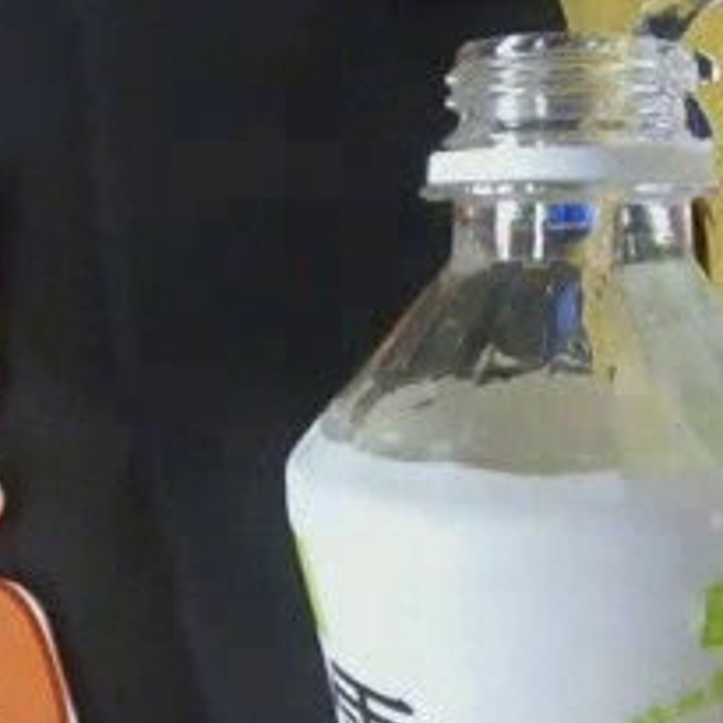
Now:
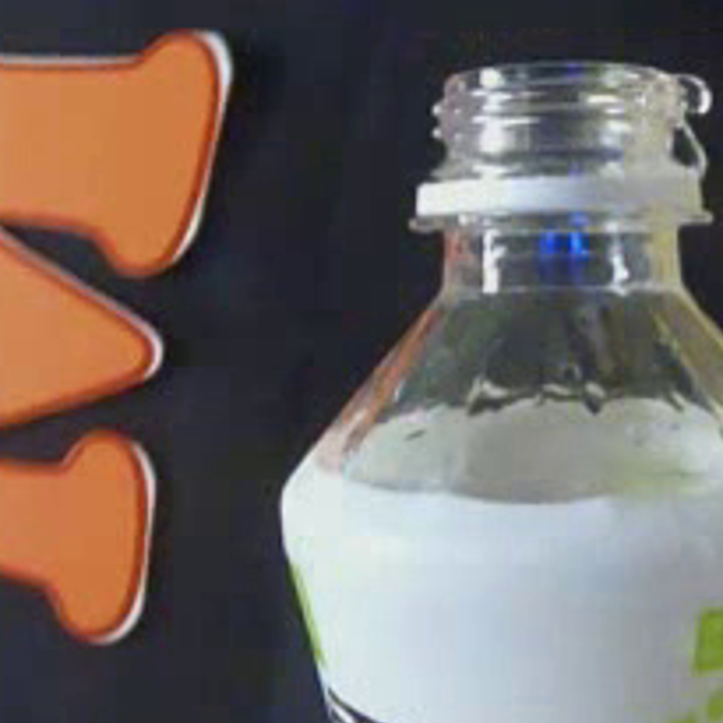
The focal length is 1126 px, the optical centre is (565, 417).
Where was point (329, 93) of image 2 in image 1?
[66, 195]
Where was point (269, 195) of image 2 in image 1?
[43, 313]
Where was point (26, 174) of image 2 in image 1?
out of view
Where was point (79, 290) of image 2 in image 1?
out of view
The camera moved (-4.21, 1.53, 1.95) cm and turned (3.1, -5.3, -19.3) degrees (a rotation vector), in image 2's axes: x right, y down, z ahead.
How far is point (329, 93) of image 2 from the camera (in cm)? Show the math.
Same point in image 1: (66, 195)
Lens distortion: too large to triangulate
Estimated depth ≈ 56.7 cm
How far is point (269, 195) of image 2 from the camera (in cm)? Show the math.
Same point in image 1: (43, 313)
Lens distortion: too large to triangulate
Estimated depth ≈ 55.4 cm
